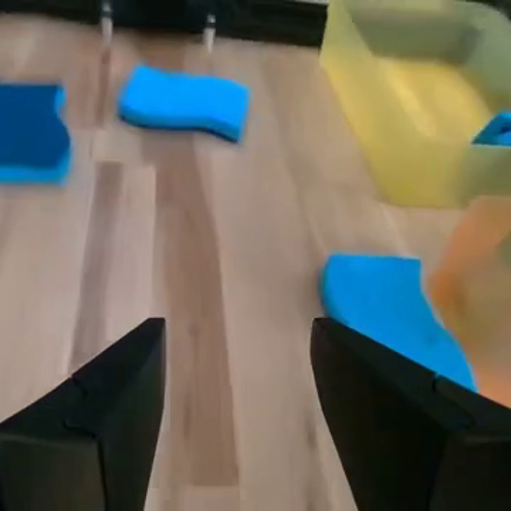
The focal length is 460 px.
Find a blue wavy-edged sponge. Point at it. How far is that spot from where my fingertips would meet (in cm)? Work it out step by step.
Where the fingertips would meet: at (246, 336), depth: about 10.9 cm
Blue wavy-edged sponge: at (169, 100), depth: about 39.2 cm
Forward = object depth - fingertip depth = 39.2 - 10.9 = 28.3 cm
Right of the fingertips: about -3.8 cm
Down from the fingertips: about -15.3 cm
Straight-line distance = sqrt(forward^2 + right^2 + down^2) = sqrt(28.3^2 + (-3.8)^2 + (-15.3)^2) = 32.4 cm
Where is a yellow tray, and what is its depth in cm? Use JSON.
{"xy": [430, 64], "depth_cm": 53.0}
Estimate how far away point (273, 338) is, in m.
0.275
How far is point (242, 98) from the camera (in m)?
0.406
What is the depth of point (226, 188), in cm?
35.5
